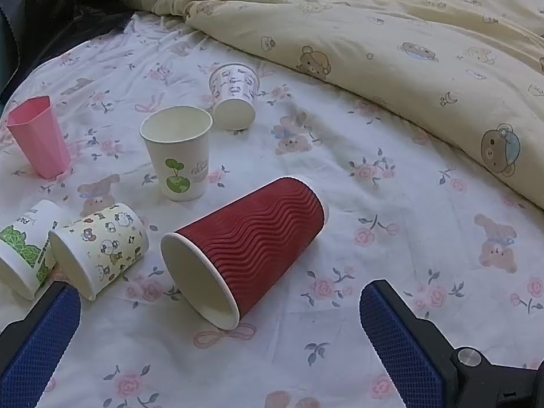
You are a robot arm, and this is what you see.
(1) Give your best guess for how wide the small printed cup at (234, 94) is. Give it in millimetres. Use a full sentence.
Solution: The small printed cup at (234, 94) is approximately 56 millimetres in width.
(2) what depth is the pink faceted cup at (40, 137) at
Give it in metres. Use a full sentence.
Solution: Seen from the camera, the pink faceted cup at (40, 137) lies at a depth of 0.382 metres.
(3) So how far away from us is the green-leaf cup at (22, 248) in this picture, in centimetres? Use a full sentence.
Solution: The camera is separated from the green-leaf cup at (22, 248) by 27.0 centimetres.
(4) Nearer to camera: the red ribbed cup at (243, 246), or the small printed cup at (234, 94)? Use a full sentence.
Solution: Between the small printed cup at (234, 94) and the red ribbed cup at (243, 246), the nearer to the camera turns out to be the red ribbed cup.
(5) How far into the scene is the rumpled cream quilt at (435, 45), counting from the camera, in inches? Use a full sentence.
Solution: Looking through the camera, the rumpled cream quilt at (435, 45) is about 16.0 inches away.
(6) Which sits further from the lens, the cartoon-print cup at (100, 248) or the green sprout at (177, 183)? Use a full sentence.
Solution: From the camera's viewpoint, the farther of the green sprout at (177, 183) and the cartoon-print cup at (100, 248) is the green sprout.
